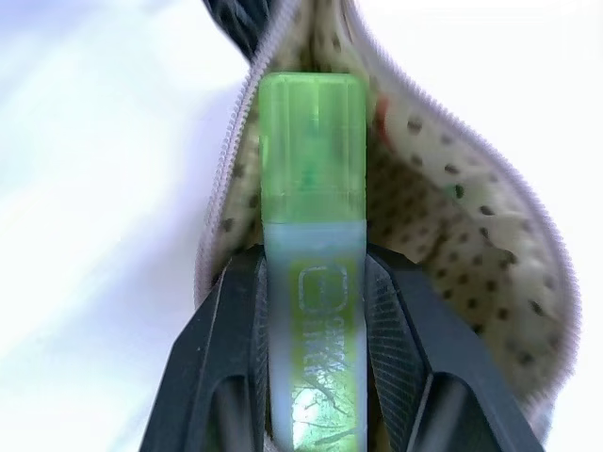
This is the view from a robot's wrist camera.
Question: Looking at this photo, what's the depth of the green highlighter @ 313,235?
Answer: 0.085m

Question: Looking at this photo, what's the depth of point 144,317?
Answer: 0.161m

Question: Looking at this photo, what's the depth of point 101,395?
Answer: 0.150m

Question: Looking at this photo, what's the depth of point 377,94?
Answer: 0.095m

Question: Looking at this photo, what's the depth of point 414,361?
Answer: 0.060m

